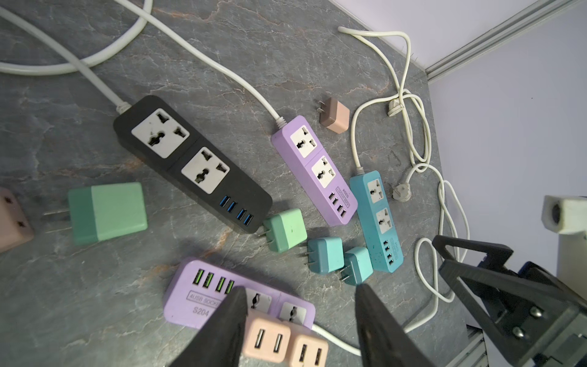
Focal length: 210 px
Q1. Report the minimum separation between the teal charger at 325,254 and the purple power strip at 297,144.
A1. 16 millimetres.

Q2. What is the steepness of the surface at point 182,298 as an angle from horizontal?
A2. 2 deg.

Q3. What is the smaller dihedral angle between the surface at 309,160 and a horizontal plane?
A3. 1 deg.

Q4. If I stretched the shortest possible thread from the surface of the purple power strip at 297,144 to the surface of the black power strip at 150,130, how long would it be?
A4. 60 millimetres.

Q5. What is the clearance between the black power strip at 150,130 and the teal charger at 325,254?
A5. 82 millimetres.

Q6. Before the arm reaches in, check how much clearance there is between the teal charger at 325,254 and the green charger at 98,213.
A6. 187 millimetres.

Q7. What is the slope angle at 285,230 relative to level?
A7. 1 deg.

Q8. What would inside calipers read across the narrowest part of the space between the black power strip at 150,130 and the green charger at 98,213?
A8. 16 millimetres.

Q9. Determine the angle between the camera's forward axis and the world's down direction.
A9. 34 deg.

